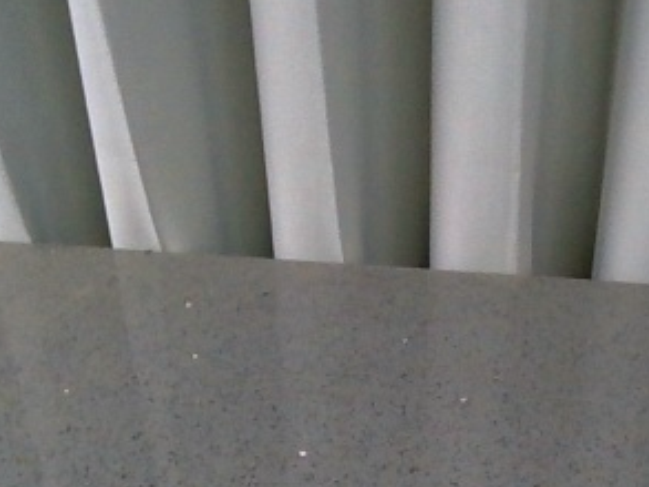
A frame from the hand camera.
From this vantage point, how far off is point [138, 226]? Give it in centimetres.
74.1 centimetres
In this picture, how far from the camera is point [277, 180]? Give it in centimetres.
70.4 centimetres
How much distance separates the camera from point [402, 215]? Give it in centimetres.
72.6 centimetres
Quick check: how far is point [583, 242] from point [277, 180]? Give it in centimetres.
24.8 centimetres
Point [583, 242] is how far from the camera? Give it in centimetres.
70.5 centimetres
